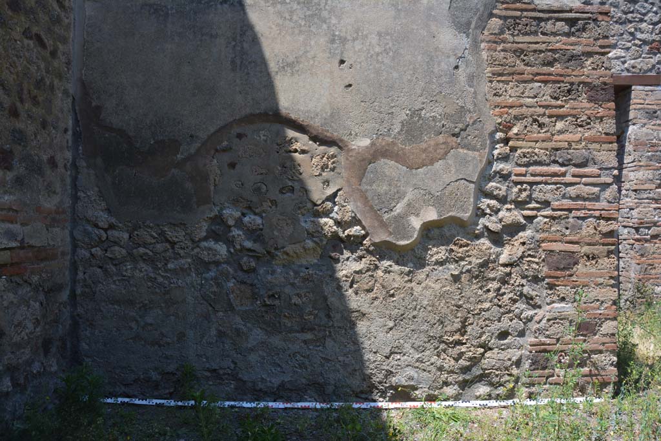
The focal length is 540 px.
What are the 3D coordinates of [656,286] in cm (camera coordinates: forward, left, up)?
(584, -356, -72)

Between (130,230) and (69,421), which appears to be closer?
(69,421)

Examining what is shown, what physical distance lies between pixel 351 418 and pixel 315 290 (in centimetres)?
81

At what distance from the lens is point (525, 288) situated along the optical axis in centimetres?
344

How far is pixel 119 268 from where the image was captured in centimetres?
344

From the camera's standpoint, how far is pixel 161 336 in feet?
11.2

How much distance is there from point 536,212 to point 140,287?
2.59m

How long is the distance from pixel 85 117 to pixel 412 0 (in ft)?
7.35

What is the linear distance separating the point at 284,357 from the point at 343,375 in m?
0.39

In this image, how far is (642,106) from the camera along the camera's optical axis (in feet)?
18.6

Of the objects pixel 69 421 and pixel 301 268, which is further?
pixel 301 268

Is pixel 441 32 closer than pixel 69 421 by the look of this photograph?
No

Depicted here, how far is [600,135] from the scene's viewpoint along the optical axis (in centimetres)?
350

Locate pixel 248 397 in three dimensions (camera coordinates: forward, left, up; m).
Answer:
(3.40, 0.52, -1.12)

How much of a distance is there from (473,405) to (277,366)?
1.27 meters

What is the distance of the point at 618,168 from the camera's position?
19.3 ft

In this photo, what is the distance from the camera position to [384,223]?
11.2 feet

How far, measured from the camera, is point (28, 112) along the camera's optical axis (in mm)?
2949

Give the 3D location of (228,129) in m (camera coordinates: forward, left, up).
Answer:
(3.45, 0.66, 0.59)

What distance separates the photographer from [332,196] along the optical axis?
346 centimetres

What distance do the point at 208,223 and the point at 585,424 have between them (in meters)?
2.48
